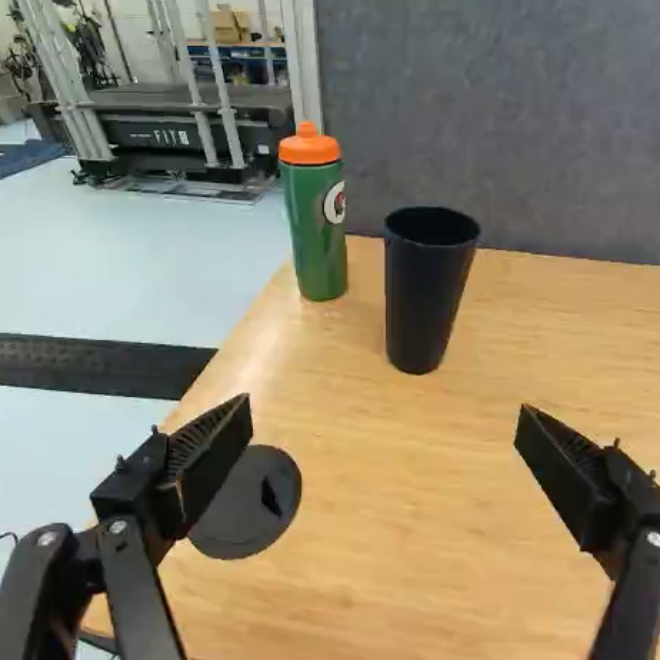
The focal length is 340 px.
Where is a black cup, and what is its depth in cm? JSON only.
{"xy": [429, 309], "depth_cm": 33.1}
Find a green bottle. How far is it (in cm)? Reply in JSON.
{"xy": [310, 156], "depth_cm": 37.6}
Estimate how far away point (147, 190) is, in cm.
271.8
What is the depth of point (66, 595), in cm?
9.8
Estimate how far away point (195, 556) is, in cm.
26.1
